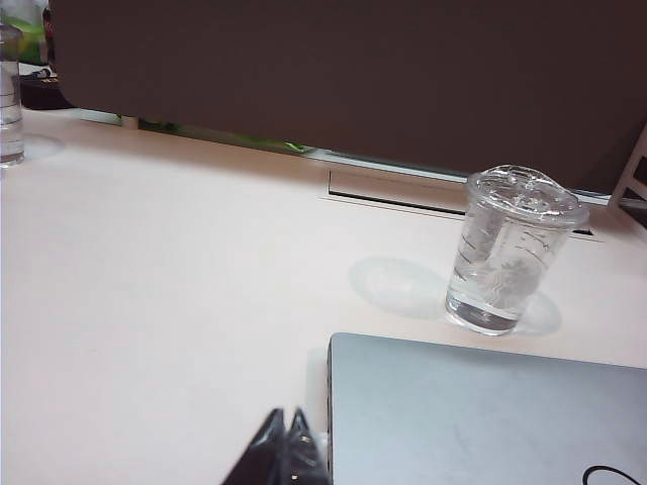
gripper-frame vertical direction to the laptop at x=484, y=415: down
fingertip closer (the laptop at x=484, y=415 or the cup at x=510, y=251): laptop
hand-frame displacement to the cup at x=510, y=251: right 14.2 cm, down 9.6 cm, forward 24.1 cm
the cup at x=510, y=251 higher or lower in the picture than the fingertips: higher
